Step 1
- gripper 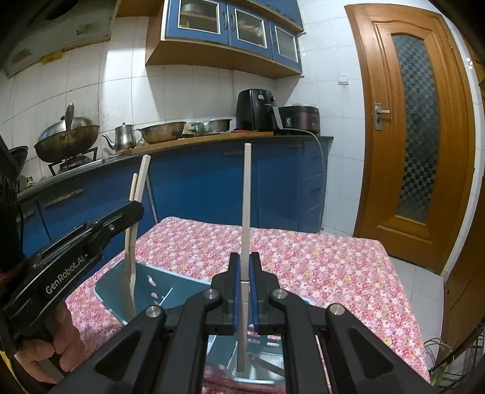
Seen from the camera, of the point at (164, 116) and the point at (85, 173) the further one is the point at (164, 116).
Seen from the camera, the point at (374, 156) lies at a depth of 100.0 cm.
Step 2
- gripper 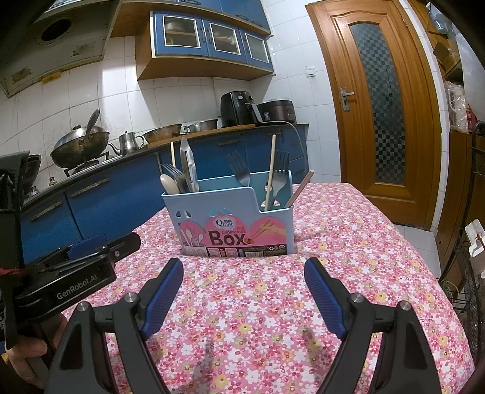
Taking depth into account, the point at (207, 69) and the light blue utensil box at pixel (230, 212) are 135.7 cm apart.
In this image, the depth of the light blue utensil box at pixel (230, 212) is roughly 24.8 cm.
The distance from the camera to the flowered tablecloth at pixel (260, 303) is 17.8 cm.
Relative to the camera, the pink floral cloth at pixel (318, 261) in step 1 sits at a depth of 30.8 cm.
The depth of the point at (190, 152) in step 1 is 61.1 cm.
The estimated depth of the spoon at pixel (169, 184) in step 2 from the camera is 28.4 cm.
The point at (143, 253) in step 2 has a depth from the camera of 31.3 cm.
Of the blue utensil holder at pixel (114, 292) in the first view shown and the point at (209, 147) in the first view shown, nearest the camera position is the blue utensil holder at pixel (114, 292) in the first view shown.
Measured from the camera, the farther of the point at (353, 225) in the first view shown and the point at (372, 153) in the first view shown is the point at (353, 225) in the first view shown.
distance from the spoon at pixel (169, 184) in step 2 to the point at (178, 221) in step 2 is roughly 6.3 cm
